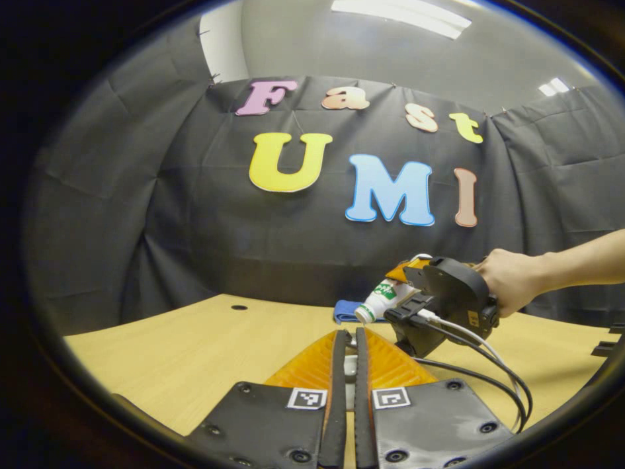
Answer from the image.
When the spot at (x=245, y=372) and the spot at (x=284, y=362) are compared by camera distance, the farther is the spot at (x=284, y=362).
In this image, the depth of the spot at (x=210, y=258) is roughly 83.6 cm.
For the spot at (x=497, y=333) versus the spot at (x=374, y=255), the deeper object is the spot at (x=374, y=255).
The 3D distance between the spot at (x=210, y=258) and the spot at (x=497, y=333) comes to 109.8 cm.
